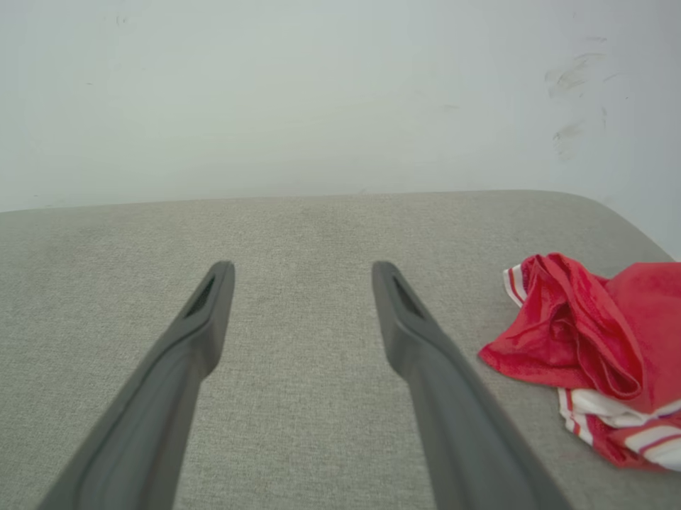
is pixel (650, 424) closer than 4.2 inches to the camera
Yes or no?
no
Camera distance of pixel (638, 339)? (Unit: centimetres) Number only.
24.7
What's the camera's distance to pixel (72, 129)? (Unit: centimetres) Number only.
63.9
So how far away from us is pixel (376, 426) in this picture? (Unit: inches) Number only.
9.2
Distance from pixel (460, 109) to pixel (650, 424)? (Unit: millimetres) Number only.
531
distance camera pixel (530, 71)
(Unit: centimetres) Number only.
58.0
